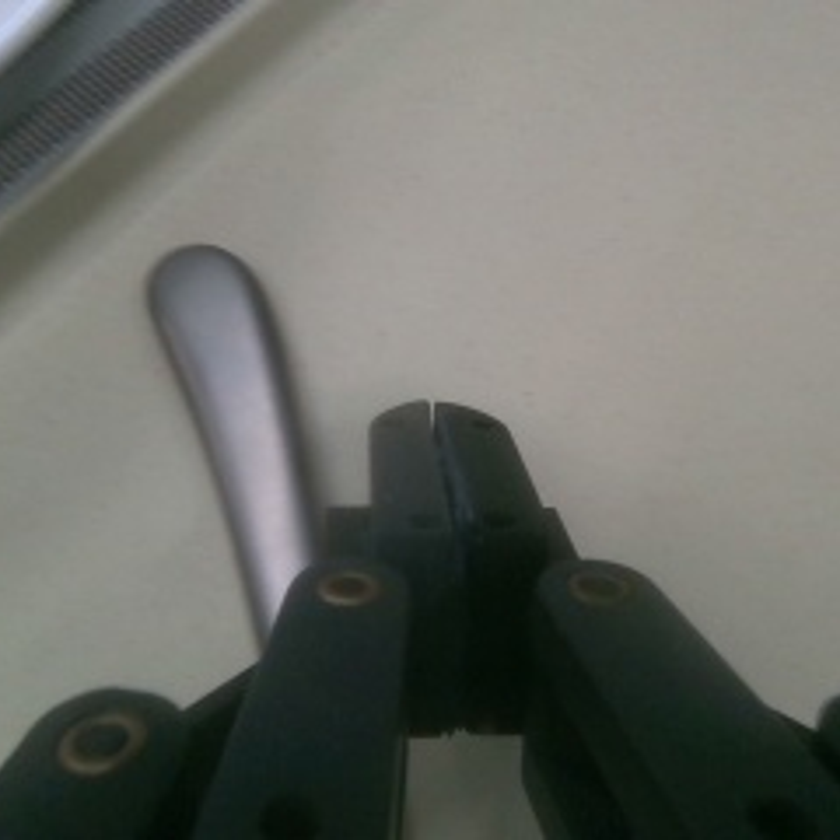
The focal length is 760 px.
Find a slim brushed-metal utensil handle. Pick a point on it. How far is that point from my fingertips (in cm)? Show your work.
Where the fingertips would meet: pixel (422, 470), depth ≈ 11.4 cm
Slim brushed-metal utensil handle: pixel (239, 428), depth ≈ 11.8 cm
Forward = object depth − fingertip depth = 11.8 − 11.4 = 0.4 cm
Right of the fingertips ≈ -2.8 cm
Down from the fingertips ≈ -0.6 cm
Distance = √(forward² + right² + down²) = √(0.4² + (-2.8)² + (-0.6)²) = 2.9 cm
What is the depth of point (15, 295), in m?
0.125
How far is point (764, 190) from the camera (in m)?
0.132
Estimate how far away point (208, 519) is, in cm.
11.4
